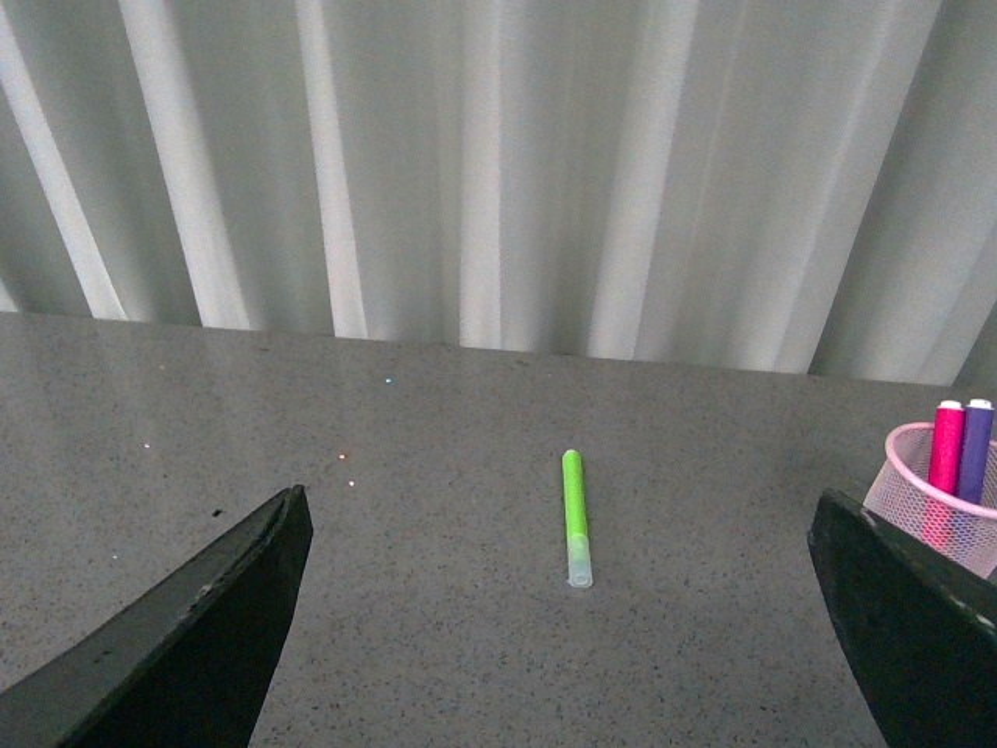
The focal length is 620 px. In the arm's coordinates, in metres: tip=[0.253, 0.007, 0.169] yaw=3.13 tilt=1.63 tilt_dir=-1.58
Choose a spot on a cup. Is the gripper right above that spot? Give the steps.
Cup: at (935, 499)
Where the gripper would land: below the picture
Gap right in the picture ≈ 0.263 m
Gap up in the picture ≈ 0.224 m
Picture right, in the arm's axes = (cos(yaw), sin(yaw)) = (cos(3.13), sin(3.13)) = (-1.000, 0.012)
Picture up, in the arm's axes = (-sin(yaw), cos(yaw)) = (-0.012, -1.000)
Move = gap right * picture right + gap up * picture up = 0.263 * (-1.000, 0.012) + 0.224 * (-0.012, -1.000) = (-0.266, -0.221) m
Target = tip + move = (0.253, 0.007) + (-0.266, -0.221) = (-0.013, -0.214) m
Length of the move = sqrt((-0.266)^2 + (-0.221)^2) = 0.346 m
Lined up (within 0.02 m)? 0.346 >= 0.02, so no
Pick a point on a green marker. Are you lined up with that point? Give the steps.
Green marker: at (575, 516)
Where the gripper would land: below the picture
Gap right in the picture ≈ 0.055 m
Gap up in the picture ≈ 0.286 m
Picture right, in the arm's axes = (cos(yaw), sin(yaw)) = (cos(3.13), sin(3.13)) = (-1.000, 0.012)
Picture up, in the arm's axes = (-sin(yaw), cos(yaw)) = (-0.012, -1.000)
Move = gap right * picture right + gap up * picture up = 0.055 * (-1.000, 0.012) + 0.286 * (-0.012, -1.000) = (-0.058, -0.285) m
Target = tip + move = (0.253, 0.007) + (-0.058, -0.285) = (0.195, -0.278) m
Length of the move = sqrt((-0.058)^2 + (-0.285)^2) = 0.291 m
Lined up (within 0.02 m)? 0.291 >= 0.02, so no
